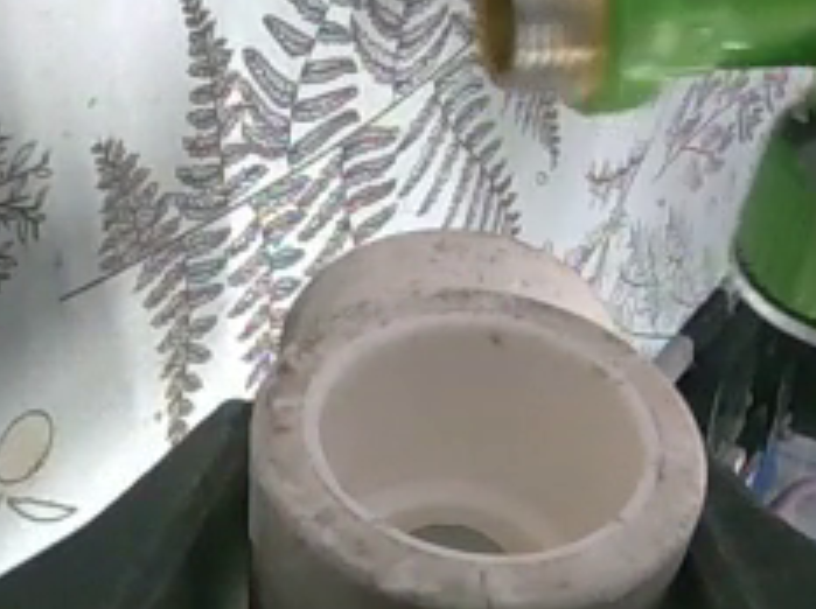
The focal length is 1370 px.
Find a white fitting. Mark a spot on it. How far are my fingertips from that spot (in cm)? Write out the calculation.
Where the fingertips would meet: pixel (442, 437), depth ≈ 14.9 cm
White fitting: pixel (474, 467), depth ≈ 12.1 cm
Forward = object depth − fingertip depth = 12.1 − 14.9 = -2.8 cm
Right of the fingertips ≈ 0.4 cm
Down from the fingertips ≈ -0.1 cm
Straight-line distance = √(forward² + right² + down²) = √((-2.8)² + 0.4² + (-0.1)²) = 2.8 cm
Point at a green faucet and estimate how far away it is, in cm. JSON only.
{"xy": [604, 5], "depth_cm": 17.0}
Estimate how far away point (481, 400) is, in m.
0.119
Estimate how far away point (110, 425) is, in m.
0.153
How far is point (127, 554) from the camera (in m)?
0.101
